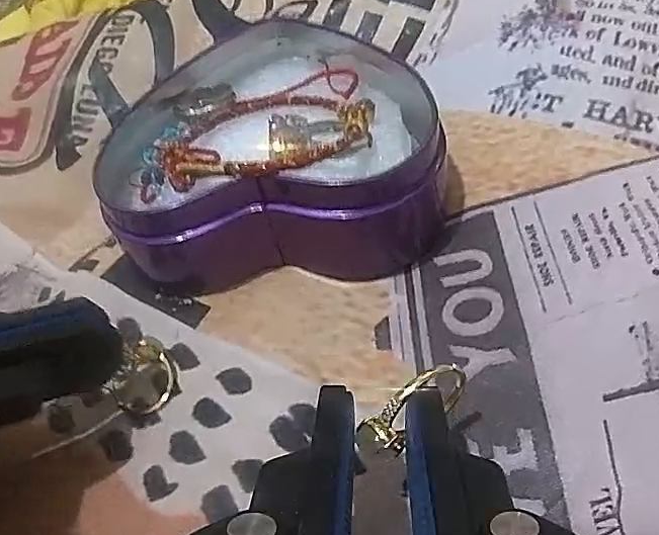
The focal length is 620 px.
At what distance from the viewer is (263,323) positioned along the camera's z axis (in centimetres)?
16.9

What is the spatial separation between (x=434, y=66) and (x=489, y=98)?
0.032 meters

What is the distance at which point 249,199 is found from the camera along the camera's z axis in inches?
6.33

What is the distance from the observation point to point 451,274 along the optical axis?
0.168 m

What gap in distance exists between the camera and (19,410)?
11.9cm

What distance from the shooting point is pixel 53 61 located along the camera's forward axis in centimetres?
31.0

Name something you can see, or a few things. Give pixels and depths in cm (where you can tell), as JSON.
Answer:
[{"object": "small gold hoop earring", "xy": [144, 384]}, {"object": "purple heart-shaped metal tin", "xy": [276, 213], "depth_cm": 16.2}]

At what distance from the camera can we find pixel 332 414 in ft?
0.355

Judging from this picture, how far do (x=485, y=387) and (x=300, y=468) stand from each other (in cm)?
6.4

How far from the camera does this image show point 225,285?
0.178 m

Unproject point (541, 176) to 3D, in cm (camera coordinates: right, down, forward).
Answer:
(6.3, -2.7, 17.9)

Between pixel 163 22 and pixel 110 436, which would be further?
pixel 163 22

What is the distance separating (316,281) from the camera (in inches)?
6.94

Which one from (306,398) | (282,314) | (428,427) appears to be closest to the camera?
(428,427)

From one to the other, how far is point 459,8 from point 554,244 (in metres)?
0.125

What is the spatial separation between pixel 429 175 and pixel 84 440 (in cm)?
11.4

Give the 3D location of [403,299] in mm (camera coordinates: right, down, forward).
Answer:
(20, 9, 167)

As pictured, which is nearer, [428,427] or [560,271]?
[428,427]
